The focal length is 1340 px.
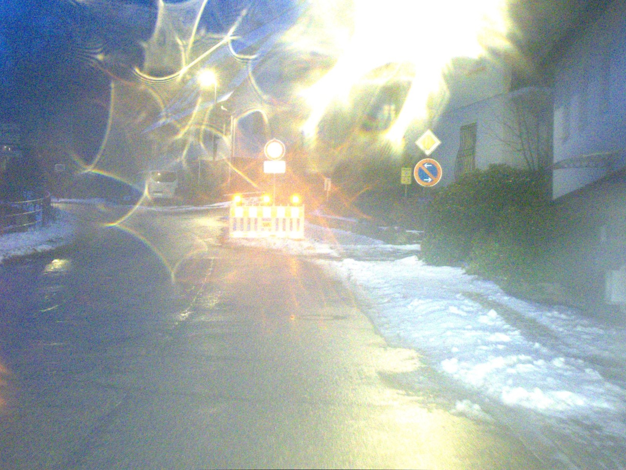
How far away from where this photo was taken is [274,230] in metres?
38.3

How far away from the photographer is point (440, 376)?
11.9 m

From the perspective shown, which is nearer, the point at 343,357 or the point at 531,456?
the point at 531,456

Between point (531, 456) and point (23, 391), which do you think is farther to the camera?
point (23, 391)

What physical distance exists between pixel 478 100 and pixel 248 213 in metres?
7.37

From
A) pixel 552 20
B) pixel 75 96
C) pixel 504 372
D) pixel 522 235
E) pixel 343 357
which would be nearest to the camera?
pixel 504 372

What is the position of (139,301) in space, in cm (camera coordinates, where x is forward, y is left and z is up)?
(2007, 260, -99)

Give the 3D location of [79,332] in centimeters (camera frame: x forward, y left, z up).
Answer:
(1553, 271, -112)

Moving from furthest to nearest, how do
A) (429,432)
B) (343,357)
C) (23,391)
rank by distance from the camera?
(343,357) > (23,391) > (429,432)

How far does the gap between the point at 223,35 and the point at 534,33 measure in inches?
373

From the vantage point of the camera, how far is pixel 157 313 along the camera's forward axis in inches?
694

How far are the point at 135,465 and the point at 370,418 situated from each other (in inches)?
94.8

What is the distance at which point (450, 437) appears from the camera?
887cm

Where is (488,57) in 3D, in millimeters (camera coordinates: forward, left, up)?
(35665, -4680, 4687)

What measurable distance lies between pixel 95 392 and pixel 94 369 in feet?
4.46

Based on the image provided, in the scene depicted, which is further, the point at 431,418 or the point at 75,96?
the point at 75,96

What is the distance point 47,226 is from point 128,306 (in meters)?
17.0

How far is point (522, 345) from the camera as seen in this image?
46.1ft

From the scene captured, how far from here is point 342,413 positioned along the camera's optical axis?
9.85 meters

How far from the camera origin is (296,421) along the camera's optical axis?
9341 millimetres

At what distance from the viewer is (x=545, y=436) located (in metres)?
9.22

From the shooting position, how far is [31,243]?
32.3 metres

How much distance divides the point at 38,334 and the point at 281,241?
22.6 m
